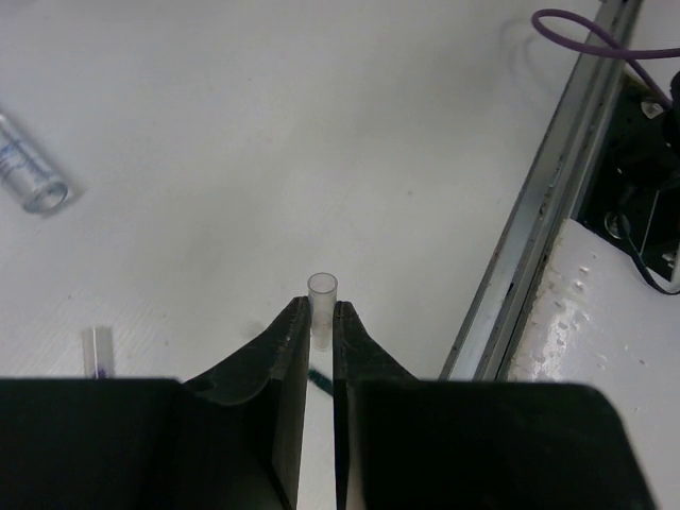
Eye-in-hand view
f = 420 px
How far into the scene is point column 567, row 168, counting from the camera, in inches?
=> 16.7 in.
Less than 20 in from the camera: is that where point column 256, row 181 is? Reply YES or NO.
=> YES.
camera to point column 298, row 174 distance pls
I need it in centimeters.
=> 35.1 cm.
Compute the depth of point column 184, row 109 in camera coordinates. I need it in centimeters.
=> 34.4 cm.
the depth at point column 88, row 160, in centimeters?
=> 31.6 cm.
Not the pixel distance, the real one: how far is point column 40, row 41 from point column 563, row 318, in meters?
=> 0.499 m.
